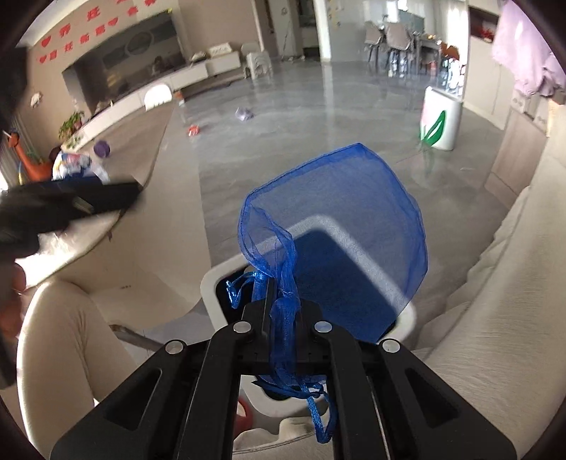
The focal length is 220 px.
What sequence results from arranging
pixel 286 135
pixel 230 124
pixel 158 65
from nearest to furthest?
pixel 286 135 < pixel 230 124 < pixel 158 65

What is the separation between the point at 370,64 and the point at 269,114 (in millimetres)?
3057

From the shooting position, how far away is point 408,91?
1625 millimetres

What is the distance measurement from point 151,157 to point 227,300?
23.0cm

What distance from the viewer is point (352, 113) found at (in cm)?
123.1

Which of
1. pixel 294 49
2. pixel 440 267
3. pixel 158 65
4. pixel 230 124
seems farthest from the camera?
pixel 294 49

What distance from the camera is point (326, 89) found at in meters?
1.655

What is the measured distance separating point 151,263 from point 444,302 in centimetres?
67.0

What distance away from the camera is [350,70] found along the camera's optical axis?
2257 millimetres

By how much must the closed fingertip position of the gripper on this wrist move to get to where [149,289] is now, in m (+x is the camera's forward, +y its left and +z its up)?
(0.148, 0.204, -0.051)

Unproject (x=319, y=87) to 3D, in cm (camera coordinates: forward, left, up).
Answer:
(172.3, -34.9, 139.4)

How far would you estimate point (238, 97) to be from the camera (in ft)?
5.957

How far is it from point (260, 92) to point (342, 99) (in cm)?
84.2

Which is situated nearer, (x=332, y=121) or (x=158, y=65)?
(x=332, y=121)

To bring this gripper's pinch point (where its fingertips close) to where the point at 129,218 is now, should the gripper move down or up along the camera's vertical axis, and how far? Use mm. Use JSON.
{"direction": "up", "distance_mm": 52}

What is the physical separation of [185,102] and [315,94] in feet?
5.514

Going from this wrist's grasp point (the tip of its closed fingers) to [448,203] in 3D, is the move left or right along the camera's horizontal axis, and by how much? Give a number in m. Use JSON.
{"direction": "right", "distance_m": 0.635}

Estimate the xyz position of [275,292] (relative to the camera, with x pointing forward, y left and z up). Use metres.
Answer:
(0.100, 0.004, -0.028)

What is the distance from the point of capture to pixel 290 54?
3.324 meters

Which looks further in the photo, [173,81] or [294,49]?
[294,49]

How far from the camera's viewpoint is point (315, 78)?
1.976 meters

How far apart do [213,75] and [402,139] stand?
251.4 centimetres

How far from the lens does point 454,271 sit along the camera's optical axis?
0.495 metres

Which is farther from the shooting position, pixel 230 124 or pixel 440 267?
pixel 230 124

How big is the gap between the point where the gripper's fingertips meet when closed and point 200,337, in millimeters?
497

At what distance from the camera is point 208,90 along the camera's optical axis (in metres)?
2.348

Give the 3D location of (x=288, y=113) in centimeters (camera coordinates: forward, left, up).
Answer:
(131.5, -3.8, 80.8)
